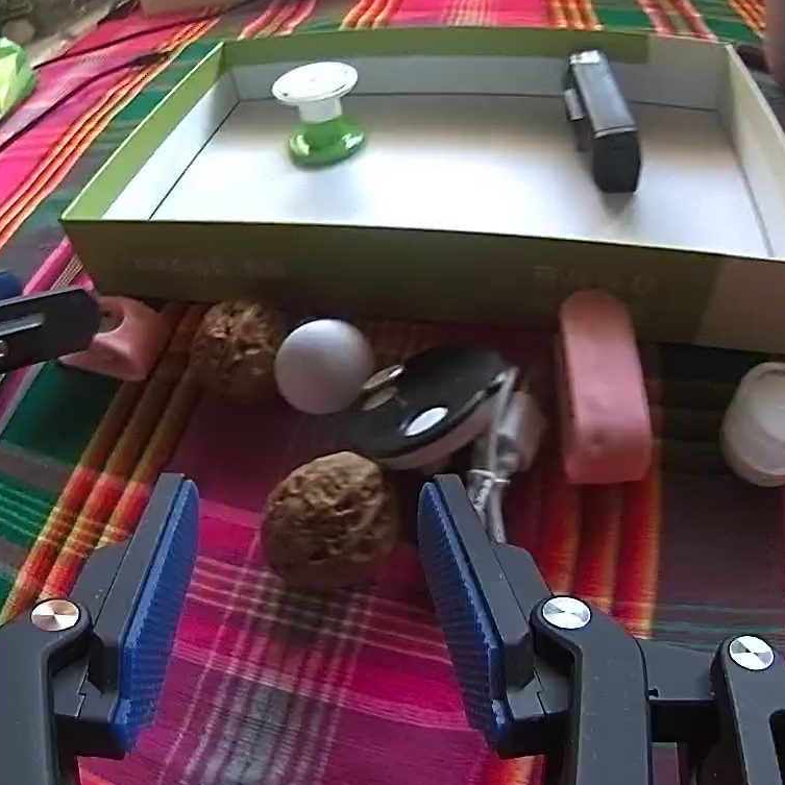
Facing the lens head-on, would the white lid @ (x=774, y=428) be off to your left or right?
left
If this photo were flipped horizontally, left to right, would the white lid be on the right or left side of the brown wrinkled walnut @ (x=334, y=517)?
left
